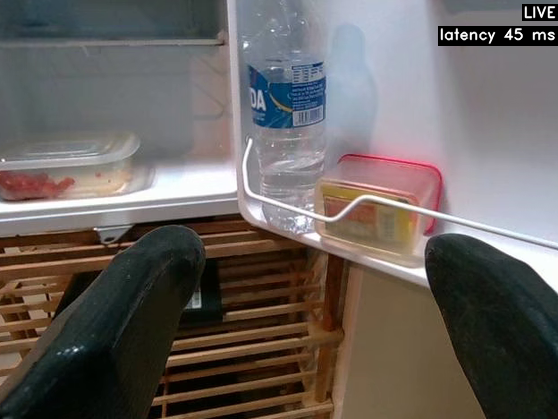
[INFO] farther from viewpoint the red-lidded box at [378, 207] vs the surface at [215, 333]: the surface at [215, 333]
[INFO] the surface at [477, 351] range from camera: 3 in
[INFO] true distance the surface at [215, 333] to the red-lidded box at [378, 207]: 18 in
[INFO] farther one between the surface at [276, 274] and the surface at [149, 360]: the surface at [276, 274]
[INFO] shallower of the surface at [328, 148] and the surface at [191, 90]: the surface at [328, 148]
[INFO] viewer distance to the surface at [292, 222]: 12 in
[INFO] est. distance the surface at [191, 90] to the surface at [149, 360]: 21 in
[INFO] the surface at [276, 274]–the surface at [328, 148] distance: 17 in
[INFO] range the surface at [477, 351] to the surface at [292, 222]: 9 in
